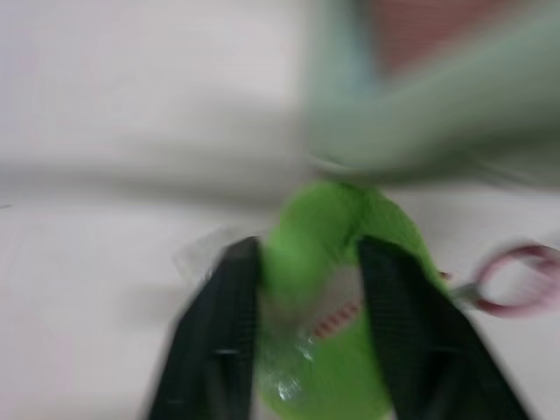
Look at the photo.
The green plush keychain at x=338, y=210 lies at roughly 103mm from the camera.
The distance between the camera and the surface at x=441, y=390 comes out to 67mm.
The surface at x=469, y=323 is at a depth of 66mm.
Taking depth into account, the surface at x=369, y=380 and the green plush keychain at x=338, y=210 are 47mm apart.
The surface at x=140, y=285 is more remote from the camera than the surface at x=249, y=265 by 30mm.
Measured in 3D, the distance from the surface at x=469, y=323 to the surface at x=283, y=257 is 48mm.
